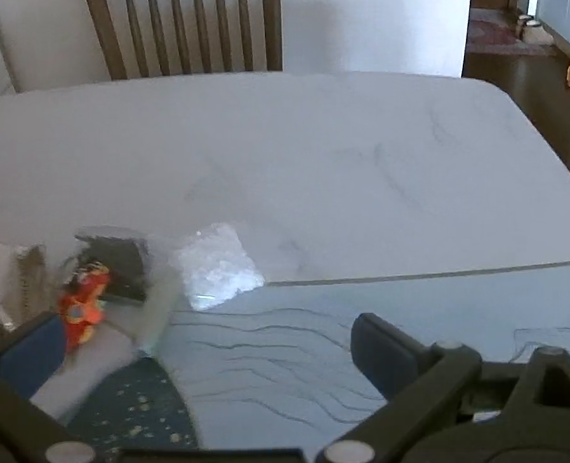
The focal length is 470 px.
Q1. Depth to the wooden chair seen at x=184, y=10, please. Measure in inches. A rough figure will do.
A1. 40 inches

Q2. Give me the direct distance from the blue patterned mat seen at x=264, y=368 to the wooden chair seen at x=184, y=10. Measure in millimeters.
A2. 991 millimeters

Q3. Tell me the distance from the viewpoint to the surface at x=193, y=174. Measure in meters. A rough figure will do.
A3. 0.39 meters

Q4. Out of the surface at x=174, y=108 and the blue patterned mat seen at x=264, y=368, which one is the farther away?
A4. The surface at x=174, y=108

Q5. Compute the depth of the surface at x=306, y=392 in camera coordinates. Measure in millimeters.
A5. 252 millimeters

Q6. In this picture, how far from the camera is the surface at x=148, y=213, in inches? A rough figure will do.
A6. 14 inches

